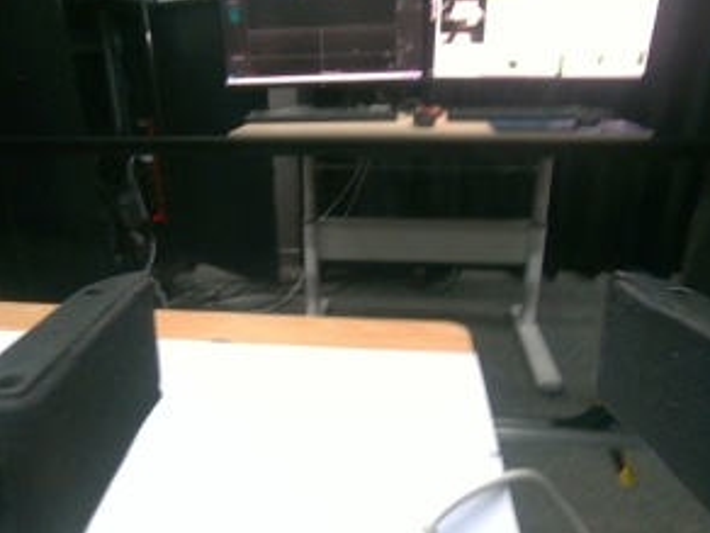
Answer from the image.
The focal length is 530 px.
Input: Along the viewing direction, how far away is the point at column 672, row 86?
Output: It's 218.8 centimeters away.
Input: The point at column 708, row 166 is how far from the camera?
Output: 127.3 centimeters.
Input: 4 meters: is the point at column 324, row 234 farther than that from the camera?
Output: Nope.
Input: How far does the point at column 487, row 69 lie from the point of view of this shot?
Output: I'd estimate 166.3 centimeters.
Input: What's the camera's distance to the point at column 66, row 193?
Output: It's about 159.3 centimeters away.
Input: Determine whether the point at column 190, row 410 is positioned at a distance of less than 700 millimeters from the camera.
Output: Yep.
